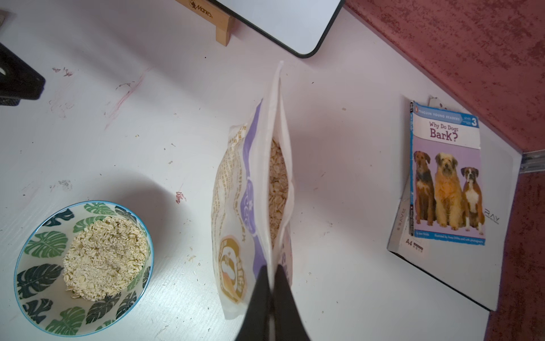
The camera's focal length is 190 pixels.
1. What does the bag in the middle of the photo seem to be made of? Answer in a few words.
Thin, flexible plastic
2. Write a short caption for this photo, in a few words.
Gripper holding an open bag of oats
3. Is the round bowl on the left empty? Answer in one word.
No
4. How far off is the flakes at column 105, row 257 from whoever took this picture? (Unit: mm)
213mm
